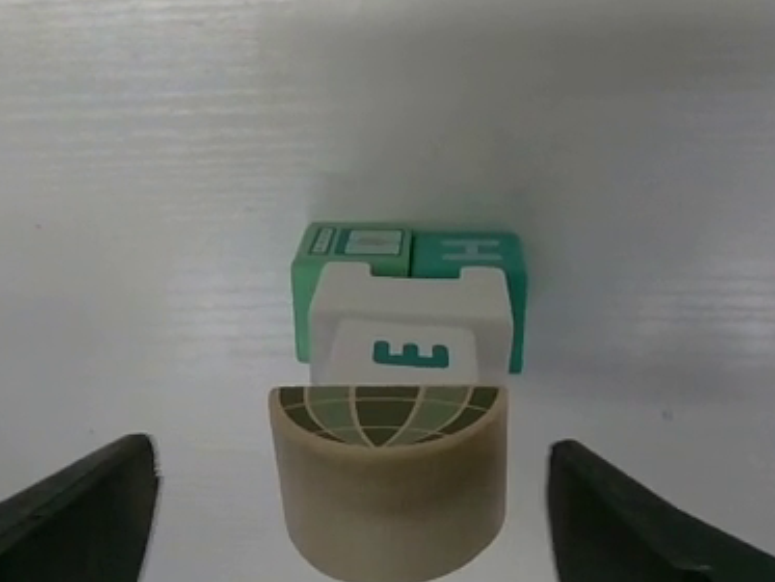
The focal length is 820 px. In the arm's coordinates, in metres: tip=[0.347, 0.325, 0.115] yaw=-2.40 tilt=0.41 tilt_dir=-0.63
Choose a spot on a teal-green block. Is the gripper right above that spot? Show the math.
Teal-green block: pixel (441, 254)
Going straight down, the gripper lands at: (348, 458)
Gap right in the image: about 0.014 m
Gap up in the image: about 0.011 m
Image right, in the arm's axes = (cos(yaw), sin(yaw)) = (cos(-2.40), sin(-2.40)) = (-0.737, -0.675)
Image up, in the arm's axes = (-sin(yaw), cos(yaw)) = (0.675, -0.737)
Move = gap right * image right + gap up * image up = 0.014 * (-0.737, -0.675) + 0.011 * (0.675, -0.737) = (-0.003, -0.018) m
Target = tip + move = (0.347, 0.325) + (-0.003, -0.018) = (0.344, 0.307) m
Distance to move = sqrt((-0.003)^2 + (-0.018)^2) = 0.018 m
Lined up (within 0.02 m)? 0.018 < 0.02, so yes
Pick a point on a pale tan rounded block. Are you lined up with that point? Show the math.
Pale tan rounded block: pixel (377, 514)
Going straight down, the gripper lands at: (348, 458)
Gap right in the image: about 0.006 m
Gap up in the image: about -0.002 m
Image right, in the arm's axes = (cos(yaw), sin(yaw)) = (cos(-2.40), sin(-2.40)) = (-0.737, -0.675)
Image up, in the arm's axes = (-sin(yaw), cos(yaw)) = (0.675, -0.737)
Move = gap right * image right + gap up * image up = 0.006 * (-0.737, -0.675) + (-0.002) * (0.675, -0.737) = (-0.006, -0.003) m
Target = tip + move = (0.347, 0.325) + (-0.006, -0.003) = (0.341, 0.322) m
Distance to move = sqrt((-0.006)^2 + (-0.003)^2) = 0.007 m
Lined up (within 0.02 m)? 0.007 < 0.02, so yes
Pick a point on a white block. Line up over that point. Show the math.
White block: pixel (470, 302)
Going straight down, the gripper lands at: (348, 458)
Gap right in the image: about 0.022 m
Gap up in the image: about 0.011 m
Image right, in the arm's axes = (cos(yaw), sin(yaw)) = (cos(-2.40), sin(-2.40)) = (-0.737, -0.675)
Image up, in the arm's axes = (-sin(yaw), cos(yaw)) = (0.675, -0.737)
Move = gap right * image right + gap up * image up = 0.022 * (-0.737, -0.675) + 0.011 * (0.675, -0.737) = (-0.009, -0.023) m
Target = tip + move = (0.347, 0.325) + (-0.009, -0.023) = (0.338, 0.302) m
Distance to move = sqrt((-0.009)^2 + (-0.023)^2) = 0.025 m
Lined up to begin with (within 0.02 m)? 0.025 >= 0.02, so no
